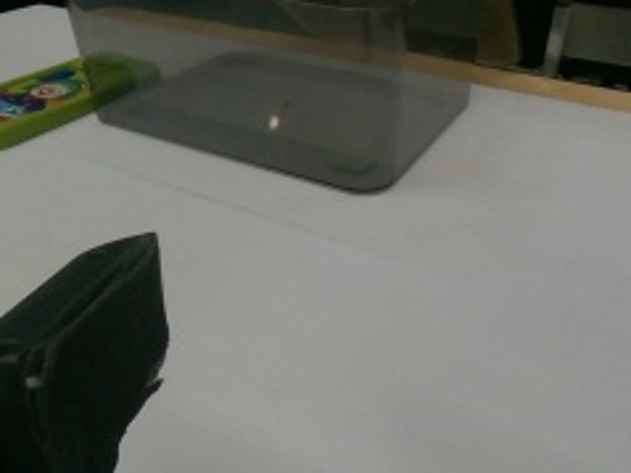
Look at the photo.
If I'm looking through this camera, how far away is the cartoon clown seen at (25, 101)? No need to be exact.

41 cm

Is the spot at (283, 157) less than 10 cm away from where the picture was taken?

no

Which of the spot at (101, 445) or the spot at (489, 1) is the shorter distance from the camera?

the spot at (101, 445)

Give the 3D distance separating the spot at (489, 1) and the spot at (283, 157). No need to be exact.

18 cm

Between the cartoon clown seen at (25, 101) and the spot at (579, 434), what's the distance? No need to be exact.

40 cm

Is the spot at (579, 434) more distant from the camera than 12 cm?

yes

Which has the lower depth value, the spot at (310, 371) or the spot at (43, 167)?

the spot at (310, 371)

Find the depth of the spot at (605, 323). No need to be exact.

23 cm

